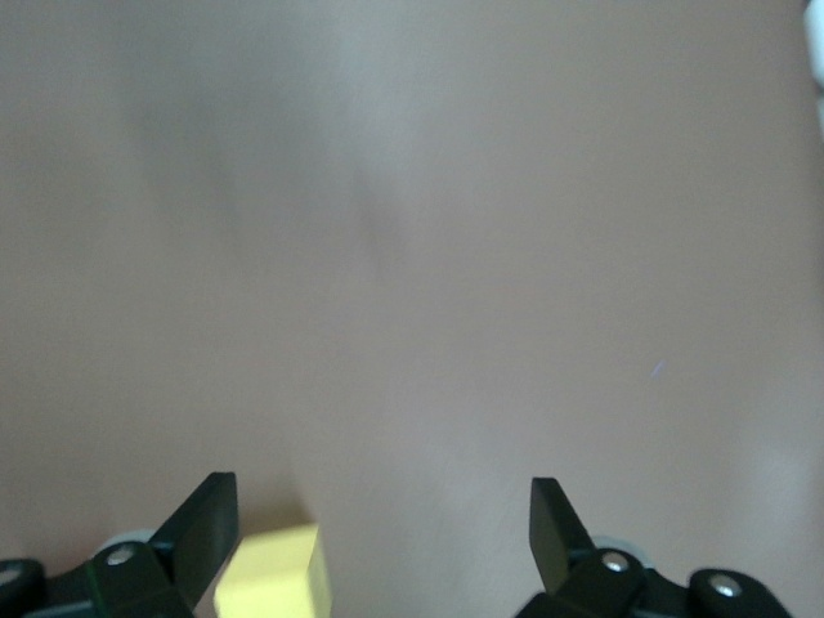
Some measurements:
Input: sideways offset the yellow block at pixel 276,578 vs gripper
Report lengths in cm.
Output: left: 7.7
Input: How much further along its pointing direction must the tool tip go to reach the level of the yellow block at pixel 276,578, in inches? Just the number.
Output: 5.3
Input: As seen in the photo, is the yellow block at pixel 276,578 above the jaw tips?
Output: no
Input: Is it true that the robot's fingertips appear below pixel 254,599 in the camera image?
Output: no
